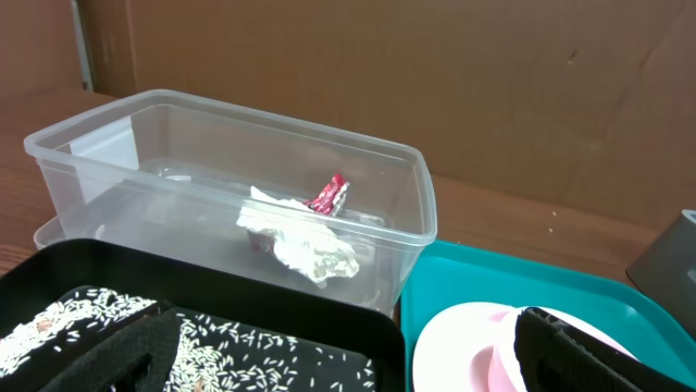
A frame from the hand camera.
- Work out how far left or right the teal tray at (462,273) is from the claw. Tell me briefly.
- Approximately 12.7 cm right.
- What's the depth to the teal tray? Tell me briefly.
- It's roughly 39.4 cm from the lens.
